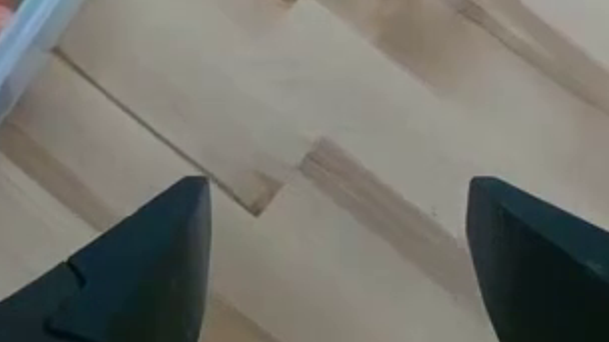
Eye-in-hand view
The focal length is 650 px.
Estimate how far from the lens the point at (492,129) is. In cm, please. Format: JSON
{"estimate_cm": 27.8}
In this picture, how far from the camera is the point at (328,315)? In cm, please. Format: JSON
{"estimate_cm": 26.7}
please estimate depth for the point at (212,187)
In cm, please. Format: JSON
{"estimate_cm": 26.7}
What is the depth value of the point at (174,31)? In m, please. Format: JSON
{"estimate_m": 0.271}
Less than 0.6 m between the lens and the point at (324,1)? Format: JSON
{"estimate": true}
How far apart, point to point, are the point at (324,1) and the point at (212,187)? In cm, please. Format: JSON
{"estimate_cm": 9.3}
